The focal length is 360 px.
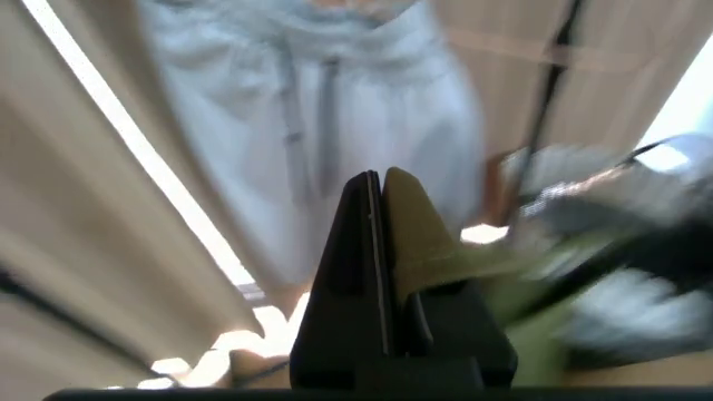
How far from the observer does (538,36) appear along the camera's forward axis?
0.67m

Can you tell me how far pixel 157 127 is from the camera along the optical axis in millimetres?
505

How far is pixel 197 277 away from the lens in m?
0.79

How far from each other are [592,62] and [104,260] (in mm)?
1062

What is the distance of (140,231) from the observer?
68.4cm

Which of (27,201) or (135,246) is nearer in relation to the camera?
(27,201)

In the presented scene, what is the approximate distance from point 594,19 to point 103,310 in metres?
1.14

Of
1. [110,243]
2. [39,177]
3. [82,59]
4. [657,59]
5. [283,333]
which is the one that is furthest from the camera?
[283,333]

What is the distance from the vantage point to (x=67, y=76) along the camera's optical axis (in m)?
0.44

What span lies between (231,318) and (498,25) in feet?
2.91

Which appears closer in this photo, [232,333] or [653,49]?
[653,49]

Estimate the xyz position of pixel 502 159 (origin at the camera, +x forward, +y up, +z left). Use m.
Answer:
(0.884, 0.104, -0.377)

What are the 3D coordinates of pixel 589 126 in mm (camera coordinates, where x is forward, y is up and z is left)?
(912, 193, -614)

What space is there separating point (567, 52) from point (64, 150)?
0.71 m

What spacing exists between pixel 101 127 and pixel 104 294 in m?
0.39

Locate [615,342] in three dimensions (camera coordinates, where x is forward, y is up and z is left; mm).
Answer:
(750, -294, -560)

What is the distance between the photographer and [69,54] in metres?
0.41

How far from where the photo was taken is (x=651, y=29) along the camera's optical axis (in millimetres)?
757

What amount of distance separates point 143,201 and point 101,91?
0.21m

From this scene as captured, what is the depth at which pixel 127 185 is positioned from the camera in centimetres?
57.8

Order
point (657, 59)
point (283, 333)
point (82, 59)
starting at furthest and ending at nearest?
1. point (283, 333)
2. point (657, 59)
3. point (82, 59)

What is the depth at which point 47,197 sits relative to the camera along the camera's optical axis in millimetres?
562

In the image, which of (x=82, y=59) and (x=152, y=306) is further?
(x=152, y=306)
